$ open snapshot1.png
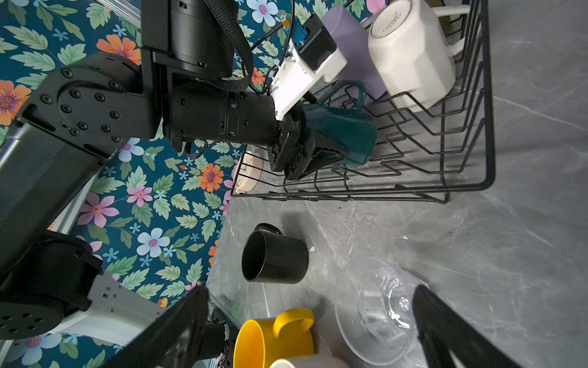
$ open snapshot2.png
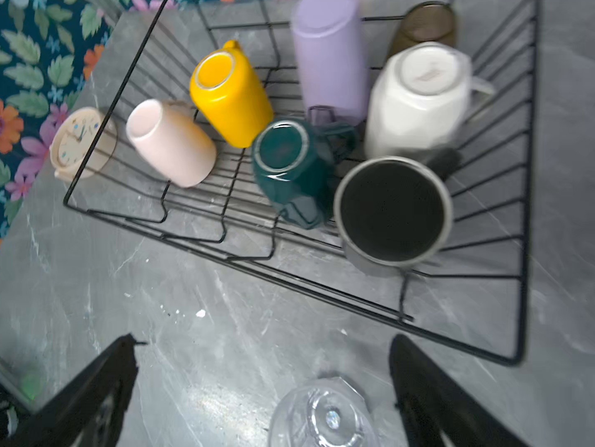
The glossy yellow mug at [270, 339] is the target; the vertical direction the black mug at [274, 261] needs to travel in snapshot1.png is down.
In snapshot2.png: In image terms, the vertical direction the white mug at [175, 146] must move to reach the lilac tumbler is up.
